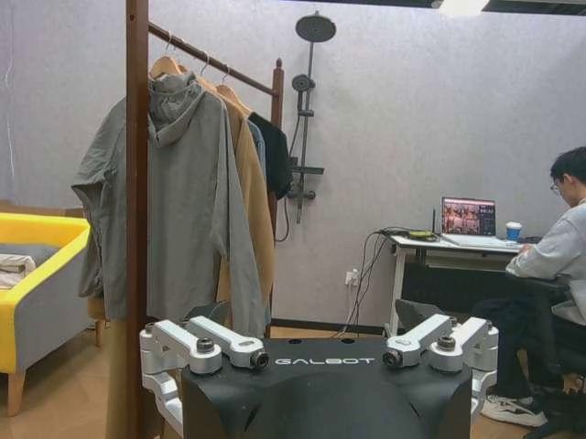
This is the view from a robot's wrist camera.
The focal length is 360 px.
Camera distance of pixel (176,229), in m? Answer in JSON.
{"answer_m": 0.899}
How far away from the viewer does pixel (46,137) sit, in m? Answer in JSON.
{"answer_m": 2.569}
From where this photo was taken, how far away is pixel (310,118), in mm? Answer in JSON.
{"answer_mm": 2361}
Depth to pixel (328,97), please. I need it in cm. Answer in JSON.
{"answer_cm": 234.1}
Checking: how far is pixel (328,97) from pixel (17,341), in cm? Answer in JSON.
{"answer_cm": 205.5}
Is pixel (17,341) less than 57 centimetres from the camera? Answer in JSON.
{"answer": false}
